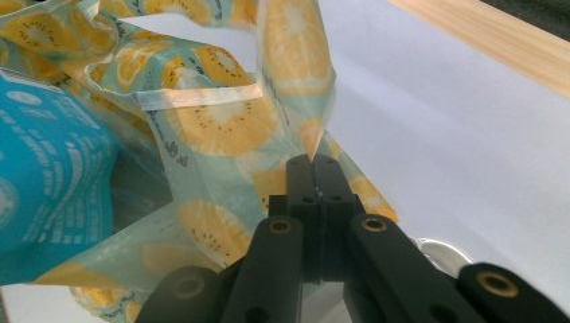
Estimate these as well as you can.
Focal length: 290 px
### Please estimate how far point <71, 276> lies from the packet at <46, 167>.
~4.1 cm

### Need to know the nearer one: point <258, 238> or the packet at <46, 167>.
point <258, 238>

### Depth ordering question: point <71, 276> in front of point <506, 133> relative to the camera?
yep

